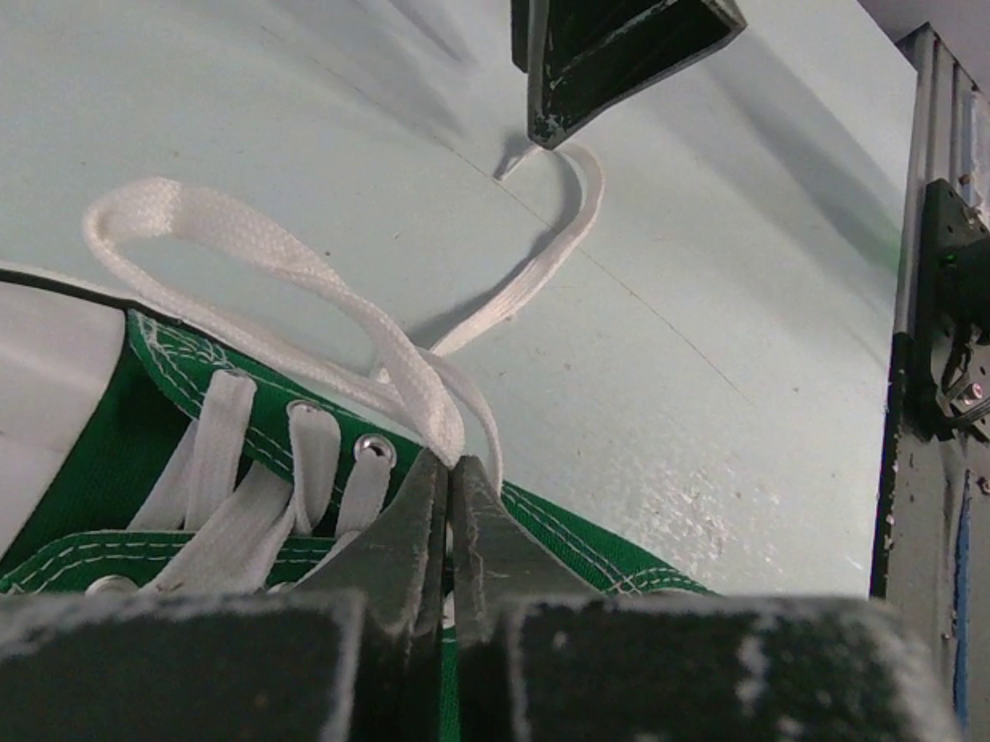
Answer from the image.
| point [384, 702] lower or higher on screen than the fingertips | lower |
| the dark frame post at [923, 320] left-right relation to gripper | right |
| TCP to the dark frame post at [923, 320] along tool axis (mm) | 214 |
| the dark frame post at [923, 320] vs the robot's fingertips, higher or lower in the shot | higher |
